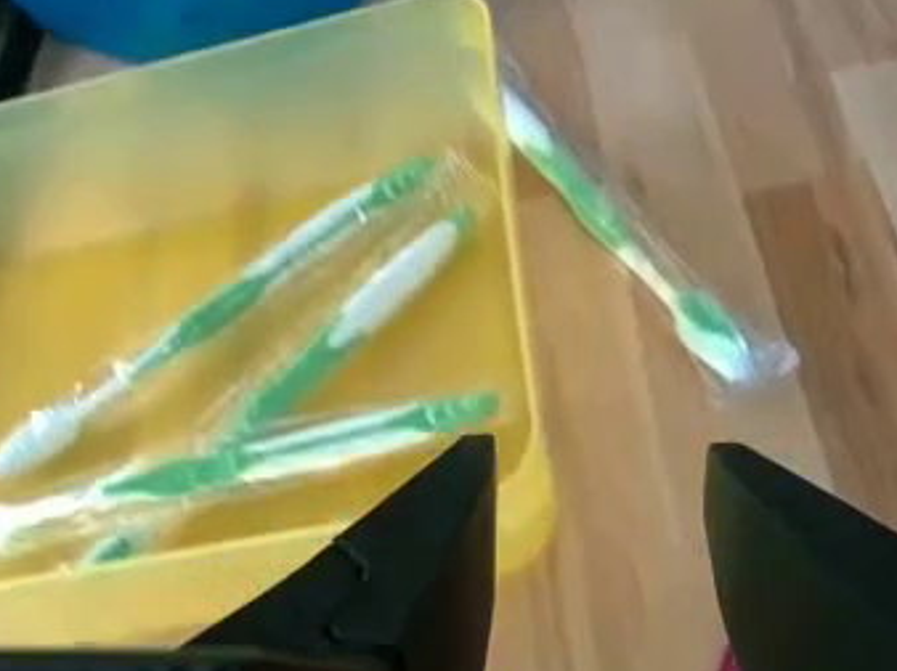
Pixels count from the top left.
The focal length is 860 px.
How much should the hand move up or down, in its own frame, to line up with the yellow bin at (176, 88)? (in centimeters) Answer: 3.7 centimeters up
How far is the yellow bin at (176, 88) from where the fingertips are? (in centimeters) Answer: 26.1 centimeters
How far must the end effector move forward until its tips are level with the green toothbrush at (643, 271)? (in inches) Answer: 7.0 inches
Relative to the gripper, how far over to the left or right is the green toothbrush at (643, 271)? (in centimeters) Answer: 2.8 centimeters to the right
